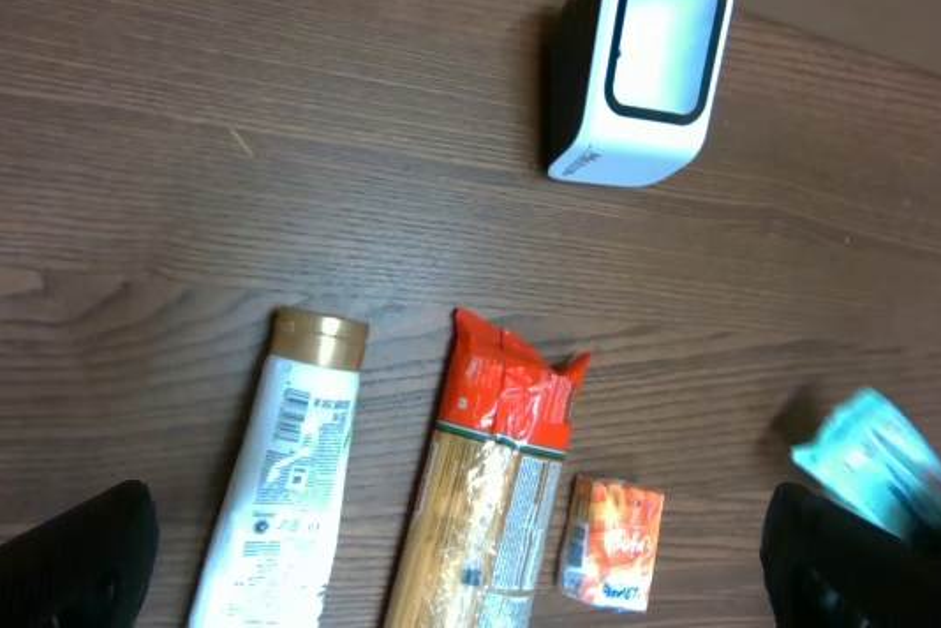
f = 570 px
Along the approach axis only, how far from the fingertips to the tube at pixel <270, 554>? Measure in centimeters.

13.2 centimetres

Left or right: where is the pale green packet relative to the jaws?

right

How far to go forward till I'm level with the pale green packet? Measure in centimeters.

23.3 centimetres

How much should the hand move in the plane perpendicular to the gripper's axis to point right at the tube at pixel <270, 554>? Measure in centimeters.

left by 9.0 centimetres; down by 16.2 centimetres

